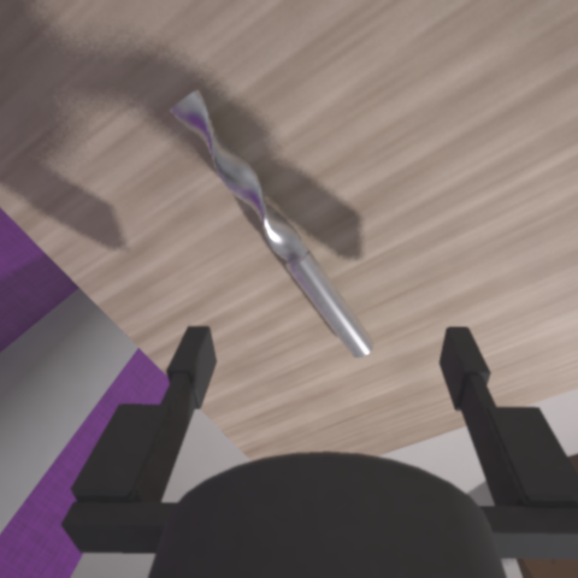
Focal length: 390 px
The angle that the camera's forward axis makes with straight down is 30 degrees.
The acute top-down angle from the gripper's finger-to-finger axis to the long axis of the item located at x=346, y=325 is 58 degrees.
